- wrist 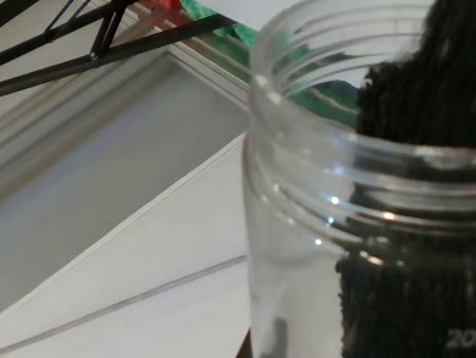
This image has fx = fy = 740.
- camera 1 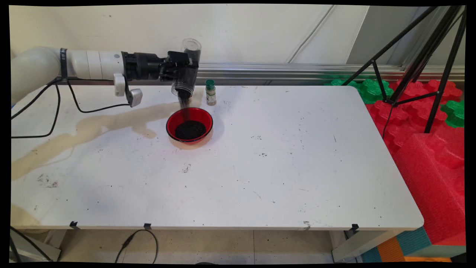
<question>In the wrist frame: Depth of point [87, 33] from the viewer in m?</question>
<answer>Approximately 1.315 m</answer>
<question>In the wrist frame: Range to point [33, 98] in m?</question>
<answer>Approximately 1.160 m</answer>
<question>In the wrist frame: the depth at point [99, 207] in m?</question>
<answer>Approximately 0.993 m</answer>
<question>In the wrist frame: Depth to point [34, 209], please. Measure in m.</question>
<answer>Approximately 1.054 m</answer>
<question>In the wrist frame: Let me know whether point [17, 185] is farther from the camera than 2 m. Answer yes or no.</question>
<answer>No</answer>
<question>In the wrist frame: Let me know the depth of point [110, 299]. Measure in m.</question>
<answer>Approximately 0.841 m</answer>
